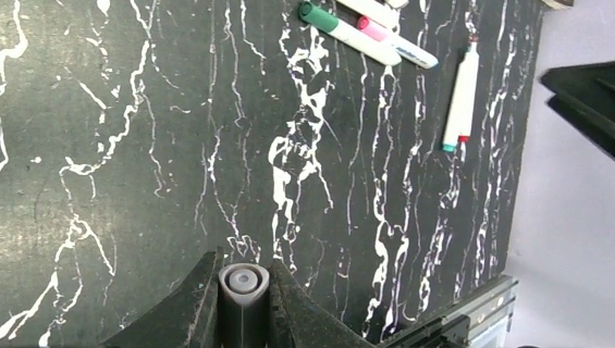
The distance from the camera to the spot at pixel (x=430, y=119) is 50 centimeters.
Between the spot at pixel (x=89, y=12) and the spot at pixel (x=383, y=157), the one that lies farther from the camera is the spot at pixel (x=383, y=157).
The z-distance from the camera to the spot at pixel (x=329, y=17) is 34 centimeters.
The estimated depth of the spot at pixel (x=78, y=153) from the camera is 22 centimeters.
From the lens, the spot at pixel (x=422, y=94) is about 48 centimeters away.
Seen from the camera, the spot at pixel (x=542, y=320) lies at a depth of 78 centimeters.
